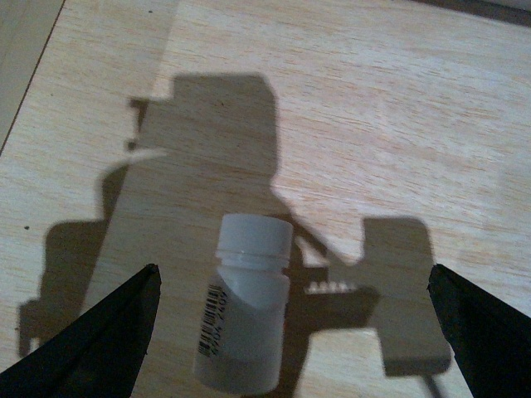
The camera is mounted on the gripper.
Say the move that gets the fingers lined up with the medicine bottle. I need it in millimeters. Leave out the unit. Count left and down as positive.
[14, 6]

